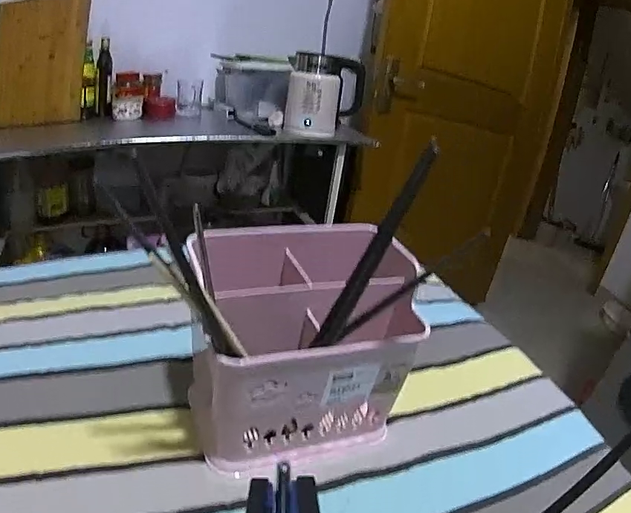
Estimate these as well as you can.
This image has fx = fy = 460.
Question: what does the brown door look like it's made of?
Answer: It looks like wood.

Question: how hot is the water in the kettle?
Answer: Can't tell the water temperature from a photo.

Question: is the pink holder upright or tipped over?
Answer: standing upright

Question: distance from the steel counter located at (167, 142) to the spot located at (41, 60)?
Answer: 0.60 metres

